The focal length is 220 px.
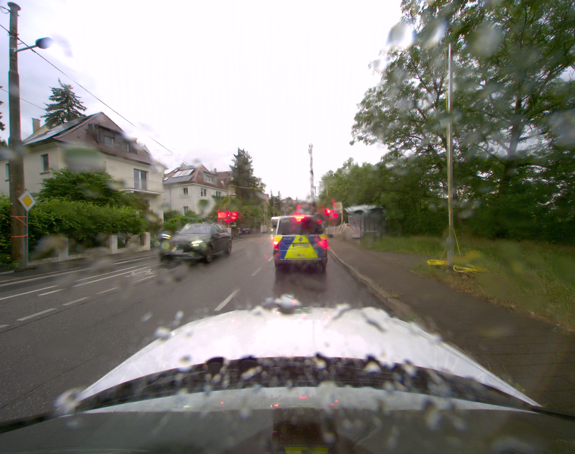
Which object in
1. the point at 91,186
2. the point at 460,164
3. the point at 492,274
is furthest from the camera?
the point at 91,186

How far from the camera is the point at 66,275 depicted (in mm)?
7078

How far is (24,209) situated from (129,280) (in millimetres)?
5663

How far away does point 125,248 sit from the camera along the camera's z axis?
41.2 feet

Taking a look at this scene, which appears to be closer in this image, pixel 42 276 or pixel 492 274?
pixel 492 274

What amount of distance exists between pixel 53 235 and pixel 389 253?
1484 cm

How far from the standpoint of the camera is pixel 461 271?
4417 millimetres

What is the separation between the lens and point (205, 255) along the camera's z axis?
927cm

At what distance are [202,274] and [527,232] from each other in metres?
15.4

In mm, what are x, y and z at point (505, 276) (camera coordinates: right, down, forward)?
(4198, 984, 4226)

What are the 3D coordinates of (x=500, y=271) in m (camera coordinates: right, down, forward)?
(4.28, 0.93, 4.41)

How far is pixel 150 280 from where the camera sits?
6.36 meters

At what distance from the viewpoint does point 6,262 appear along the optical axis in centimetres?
763

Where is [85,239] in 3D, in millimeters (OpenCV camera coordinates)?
(-9645, 645, 10055)

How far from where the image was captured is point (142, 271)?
7.51m

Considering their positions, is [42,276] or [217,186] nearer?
[42,276]

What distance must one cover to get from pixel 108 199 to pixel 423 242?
20.4 metres

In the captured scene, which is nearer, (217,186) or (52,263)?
(52,263)

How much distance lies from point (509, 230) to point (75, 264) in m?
19.3

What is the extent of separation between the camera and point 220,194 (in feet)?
134

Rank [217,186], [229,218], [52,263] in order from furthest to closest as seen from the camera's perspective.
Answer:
[217,186]
[229,218]
[52,263]

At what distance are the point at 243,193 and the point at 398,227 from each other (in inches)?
1549

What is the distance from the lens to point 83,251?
34.3ft
